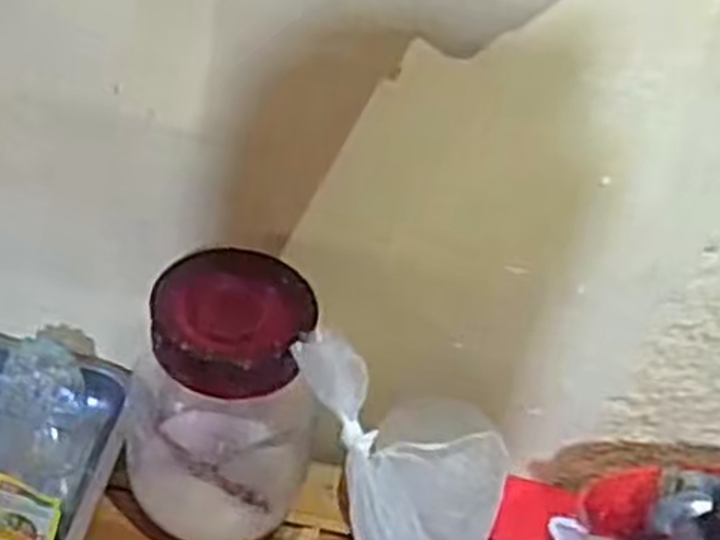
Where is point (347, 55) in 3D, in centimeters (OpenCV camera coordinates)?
(-1.2, -12.1, 62.0)

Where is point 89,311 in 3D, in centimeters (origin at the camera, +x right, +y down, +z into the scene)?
(-21.5, 3.2, 79.7)

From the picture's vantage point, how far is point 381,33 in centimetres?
60.6

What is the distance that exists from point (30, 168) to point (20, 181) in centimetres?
1.7

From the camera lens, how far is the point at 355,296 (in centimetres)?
78.3

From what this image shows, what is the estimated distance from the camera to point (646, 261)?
688 millimetres

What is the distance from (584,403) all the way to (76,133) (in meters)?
0.398

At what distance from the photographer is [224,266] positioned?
66.8 centimetres

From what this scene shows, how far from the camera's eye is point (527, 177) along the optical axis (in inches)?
30.18

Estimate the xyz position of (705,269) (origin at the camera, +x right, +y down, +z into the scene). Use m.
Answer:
(0.203, 0.003, 0.685)

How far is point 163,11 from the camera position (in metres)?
0.623

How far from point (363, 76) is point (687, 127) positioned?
0.179 m

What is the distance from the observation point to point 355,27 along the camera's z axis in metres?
0.608

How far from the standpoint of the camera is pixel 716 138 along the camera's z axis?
62.8cm

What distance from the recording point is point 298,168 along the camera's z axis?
2.199 ft
